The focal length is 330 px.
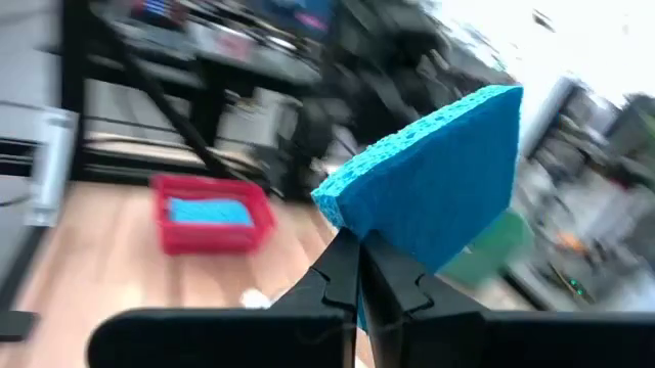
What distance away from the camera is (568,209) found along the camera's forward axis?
3452 mm

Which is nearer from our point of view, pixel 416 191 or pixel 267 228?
pixel 416 191

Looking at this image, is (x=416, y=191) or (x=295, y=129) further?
(x=295, y=129)

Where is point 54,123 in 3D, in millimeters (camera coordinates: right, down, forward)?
(-353, -81, 426)

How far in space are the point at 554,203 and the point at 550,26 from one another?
7.172 ft

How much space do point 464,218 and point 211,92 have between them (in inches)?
37.46

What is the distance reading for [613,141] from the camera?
3129mm

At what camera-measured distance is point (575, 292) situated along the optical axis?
260.7cm

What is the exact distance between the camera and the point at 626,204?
9.725 ft

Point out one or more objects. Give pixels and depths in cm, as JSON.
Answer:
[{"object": "flat blue rectangular sponge", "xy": [435, 209], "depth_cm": 12.6}]

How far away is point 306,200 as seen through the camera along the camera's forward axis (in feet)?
2.165

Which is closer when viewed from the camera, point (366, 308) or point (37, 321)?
point (366, 308)

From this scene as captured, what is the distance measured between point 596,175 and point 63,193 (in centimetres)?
409.6

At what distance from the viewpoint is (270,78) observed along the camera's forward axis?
976 mm

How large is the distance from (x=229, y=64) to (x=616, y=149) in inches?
143.56

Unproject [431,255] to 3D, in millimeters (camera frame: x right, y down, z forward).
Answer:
(41, 27, 131)

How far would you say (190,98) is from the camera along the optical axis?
0.950 meters

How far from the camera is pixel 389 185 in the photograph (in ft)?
0.353
